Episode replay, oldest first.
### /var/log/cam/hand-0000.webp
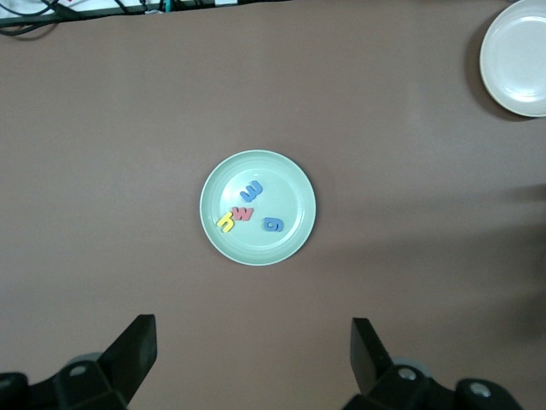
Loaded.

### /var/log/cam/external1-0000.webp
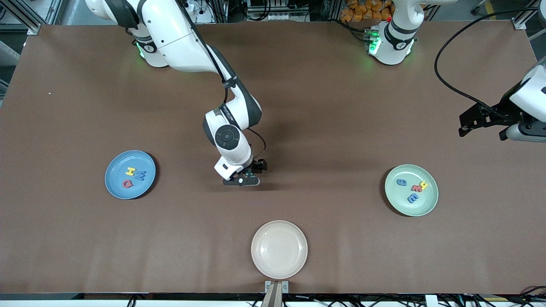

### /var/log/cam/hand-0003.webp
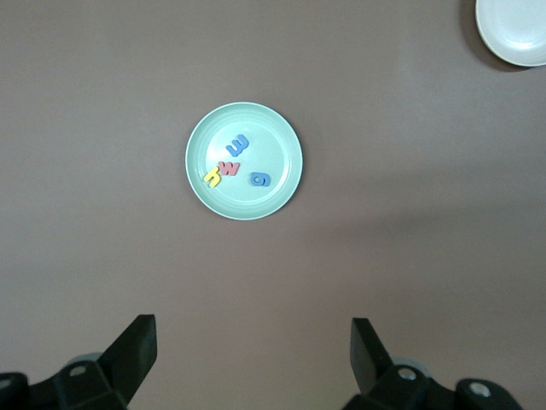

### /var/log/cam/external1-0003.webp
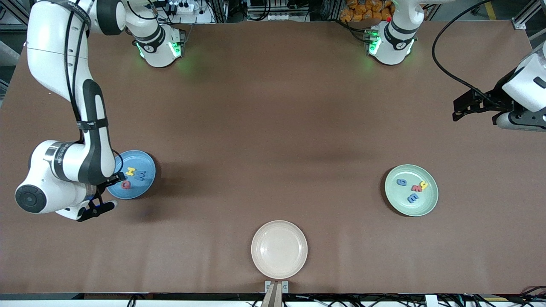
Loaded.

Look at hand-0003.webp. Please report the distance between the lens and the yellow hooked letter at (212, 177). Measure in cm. About 58.1 cm
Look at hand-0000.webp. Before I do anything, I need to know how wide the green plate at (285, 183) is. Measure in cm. About 20.0 cm
